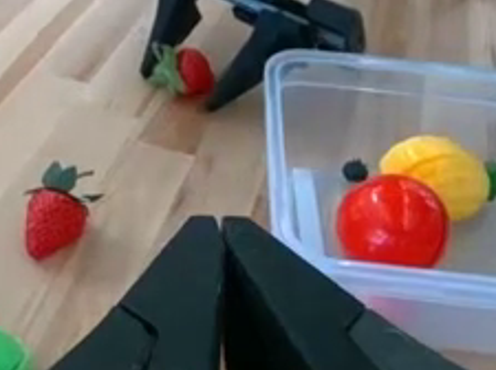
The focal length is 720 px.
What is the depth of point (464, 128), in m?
0.432
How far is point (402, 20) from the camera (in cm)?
59.5
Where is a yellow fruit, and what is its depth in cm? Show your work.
Pixel: (428, 157)
Edge pixels: (399, 140), (487, 200)
Size in the image = sqrt((487 - 399)^2 + (200 - 140)^2) = 107 px
Physical size ≈ 5.6 cm
Depth = focal length * physical size / size in the image = 720 * 5.6 / 107 = 37.7 cm
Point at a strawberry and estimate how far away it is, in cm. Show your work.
Pixel: (56, 221)
Edge pixels: (33, 258), (76, 171)
Size in the image = sqrt((76 - 33)^2 + (258 - 171)^2) = 97 px
Physical size ≈ 5.3 cm
Depth = focal length * physical size / size in the image = 720 * 5.3 / 97 = 39.3 cm
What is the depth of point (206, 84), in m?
0.492
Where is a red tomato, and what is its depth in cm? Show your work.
Pixel: (393, 221)
Edge pixels: (338, 211), (449, 228)
Size in the image = sqrt((449 - 338)^2 + (228 - 211)^2) = 112 px
Physical size ≈ 5.4 cm
Depth = focal length * physical size / size in the image = 720 * 5.4 / 112 = 34.7 cm
